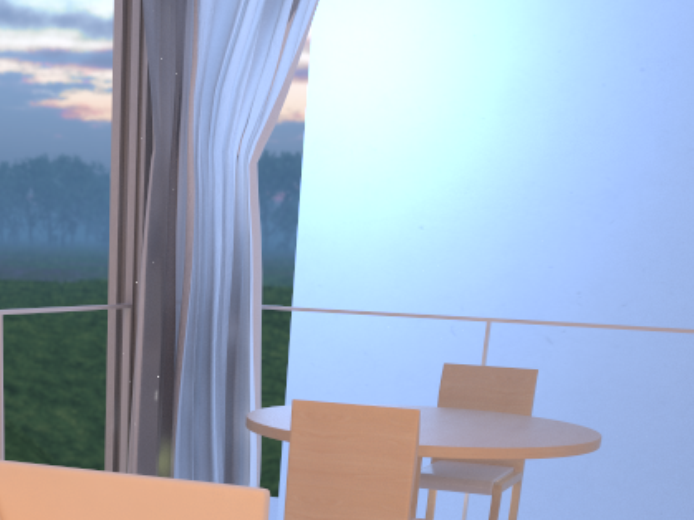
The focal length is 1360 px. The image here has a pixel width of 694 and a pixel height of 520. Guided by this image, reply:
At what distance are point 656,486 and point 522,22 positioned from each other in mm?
2768

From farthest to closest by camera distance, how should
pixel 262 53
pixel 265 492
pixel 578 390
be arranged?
pixel 578 390 → pixel 262 53 → pixel 265 492

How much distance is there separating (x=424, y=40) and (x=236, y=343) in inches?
257

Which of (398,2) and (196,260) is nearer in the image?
(196,260)

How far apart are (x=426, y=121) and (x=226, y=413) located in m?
6.47

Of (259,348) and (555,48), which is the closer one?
(259,348)

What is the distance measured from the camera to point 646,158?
9.11 meters

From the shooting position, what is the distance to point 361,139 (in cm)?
961

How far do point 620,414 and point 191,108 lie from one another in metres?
6.32

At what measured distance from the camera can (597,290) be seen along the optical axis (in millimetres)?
9157

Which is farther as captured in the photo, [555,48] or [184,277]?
[555,48]

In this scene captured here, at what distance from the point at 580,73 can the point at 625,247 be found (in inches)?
38.8

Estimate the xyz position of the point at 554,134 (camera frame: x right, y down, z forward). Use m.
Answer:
(1.19, -0.63, 9.27)

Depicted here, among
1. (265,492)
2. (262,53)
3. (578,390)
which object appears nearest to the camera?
(265,492)

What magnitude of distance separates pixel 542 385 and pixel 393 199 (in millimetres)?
1481

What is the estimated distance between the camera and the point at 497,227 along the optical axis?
9.35 metres

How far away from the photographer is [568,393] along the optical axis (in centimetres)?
918

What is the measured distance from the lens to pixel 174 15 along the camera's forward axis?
3137 millimetres

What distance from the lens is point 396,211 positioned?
31.3 ft

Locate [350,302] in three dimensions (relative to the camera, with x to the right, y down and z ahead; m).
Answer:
(0.03, 0.26, 9.61)

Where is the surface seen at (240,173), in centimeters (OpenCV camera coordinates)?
(-22, -17, 318)

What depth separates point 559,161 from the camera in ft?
30.4

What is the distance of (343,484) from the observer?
2097 mm
